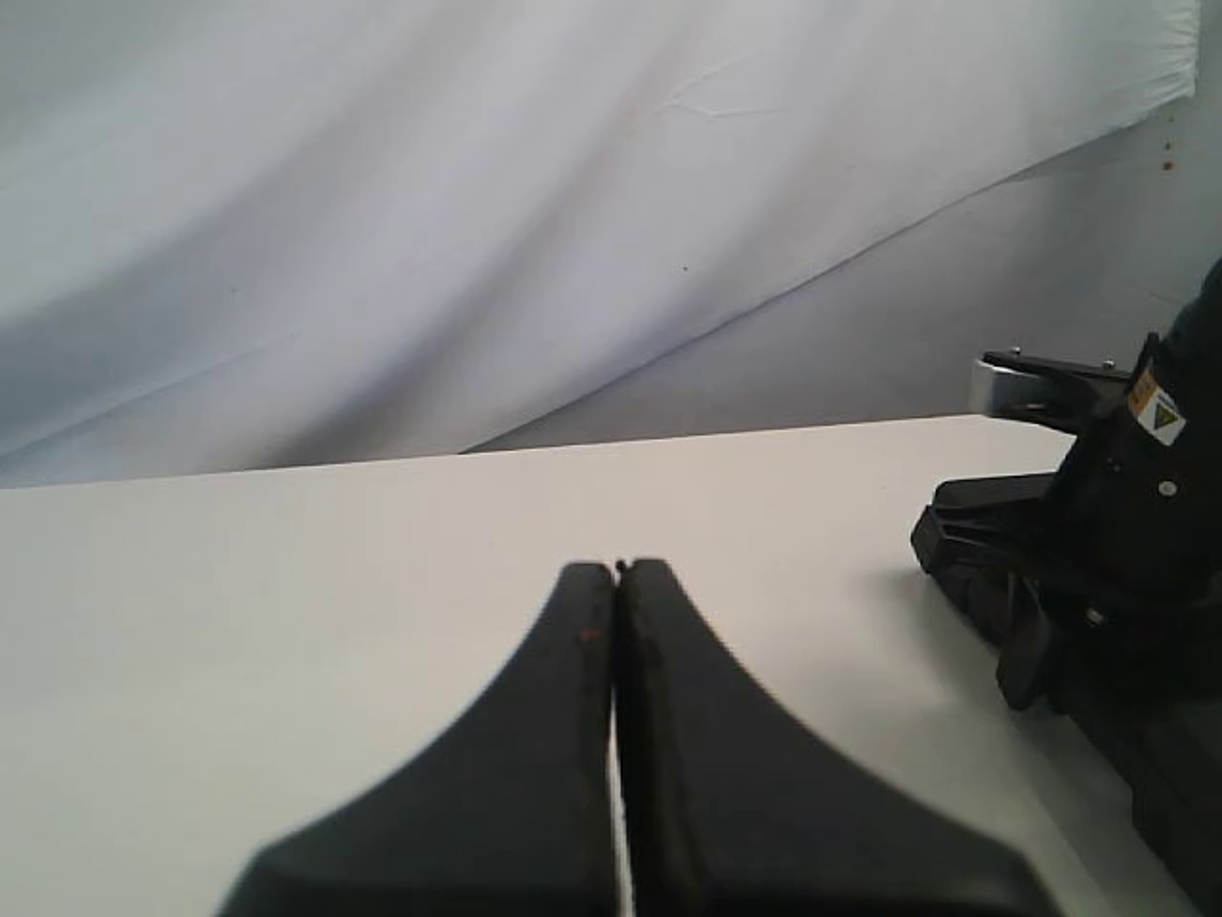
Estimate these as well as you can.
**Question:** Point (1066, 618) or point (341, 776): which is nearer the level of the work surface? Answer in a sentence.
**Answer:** It's point (341, 776).

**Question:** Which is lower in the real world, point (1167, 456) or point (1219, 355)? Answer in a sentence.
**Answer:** It's point (1167, 456).

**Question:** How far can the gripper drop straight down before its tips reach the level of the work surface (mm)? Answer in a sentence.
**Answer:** The tips are 217 mm up.

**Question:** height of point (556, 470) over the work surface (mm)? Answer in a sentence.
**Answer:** Its height is 0 mm.

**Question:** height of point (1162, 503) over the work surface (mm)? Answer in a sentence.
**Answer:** It's 125 mm up.

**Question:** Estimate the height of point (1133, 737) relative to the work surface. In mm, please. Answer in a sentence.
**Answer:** It's 45 mm up.

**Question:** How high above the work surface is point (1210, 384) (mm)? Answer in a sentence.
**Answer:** It's 173 mm up.

